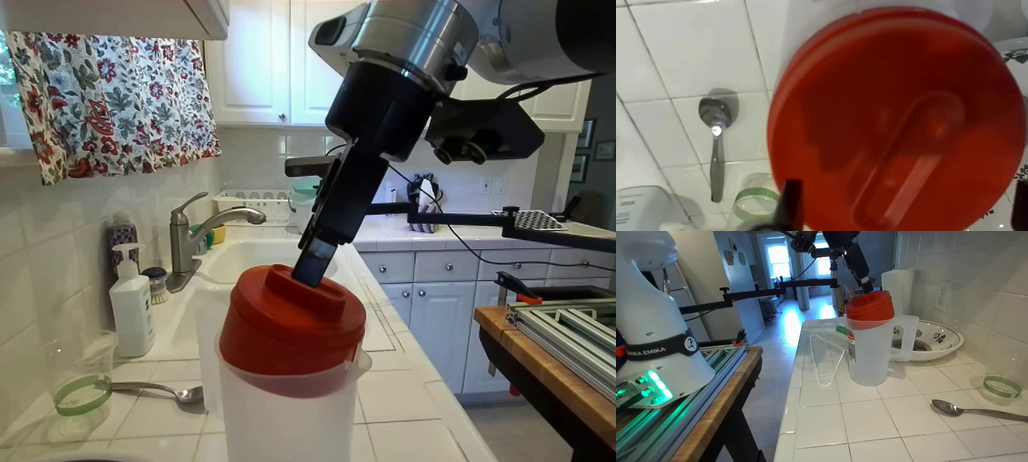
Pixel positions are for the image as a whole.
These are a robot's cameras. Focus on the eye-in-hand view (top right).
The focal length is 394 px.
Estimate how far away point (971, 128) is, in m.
0.168
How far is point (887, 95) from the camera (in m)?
0.159
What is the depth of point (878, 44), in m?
0.150
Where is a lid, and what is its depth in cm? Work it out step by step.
Position in the image: (835, 143)
Opposite edges: (767, 134), (1024, 124)
Span in the image = √((1024 - 767)² + (134 - 124)²) = 257 px
Physical span ≈ 11.2 cm
Distance from the camera = focal length × physical span / span in the image = 394 × 11.2 / 257 = 17.2 cm
